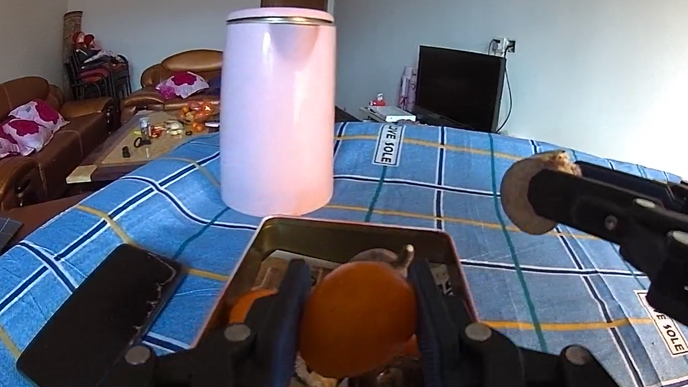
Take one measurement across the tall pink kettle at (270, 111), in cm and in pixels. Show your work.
Physical span: about 12.0 cm
Endpoints: (220, 110), (333, 113)
Span in pixels = sqrt((333 - 220)^2 + (113 - 110)^2) = 113 px
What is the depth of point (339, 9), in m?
3.85
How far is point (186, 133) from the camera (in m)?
1.65
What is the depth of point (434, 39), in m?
2.26
